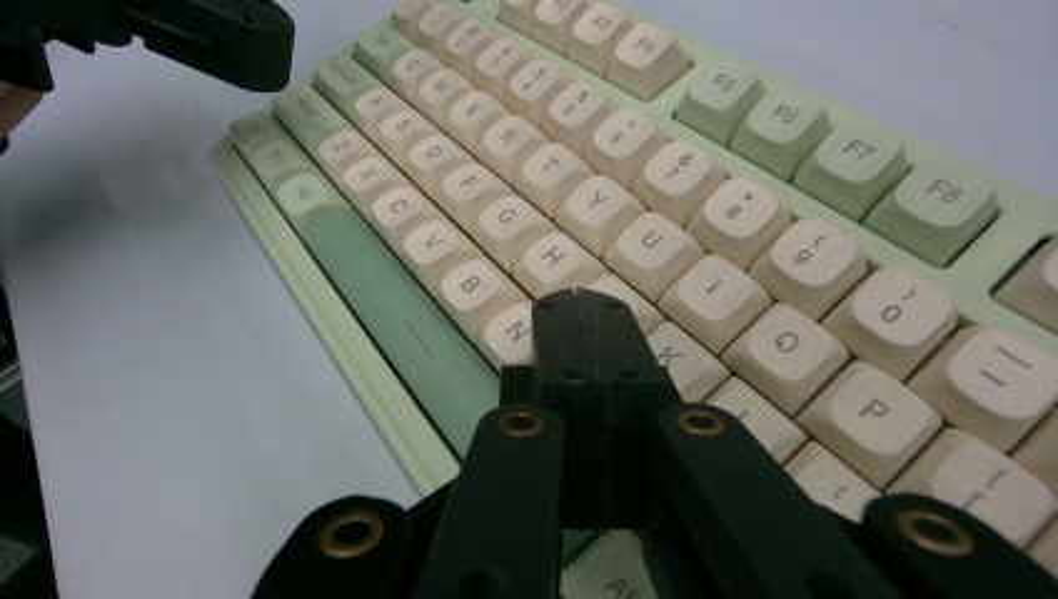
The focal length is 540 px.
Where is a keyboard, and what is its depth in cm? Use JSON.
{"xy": [522, 150], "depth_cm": 15.5}
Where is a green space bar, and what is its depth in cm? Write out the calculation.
Pixel: (450, 378)
Edge pixels: (377, 343), (433, 301)
Apparent size = sqrt((433 - 377)^2 + (343 - 301)^2) = 70 px
True size ≈ 1.7 cm
Distance = focal length * true size / apparent size = 540 * 1.7 / 70 = 13.1 cm
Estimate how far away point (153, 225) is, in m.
0.22
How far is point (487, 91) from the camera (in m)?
0.18
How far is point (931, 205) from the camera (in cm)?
11.1
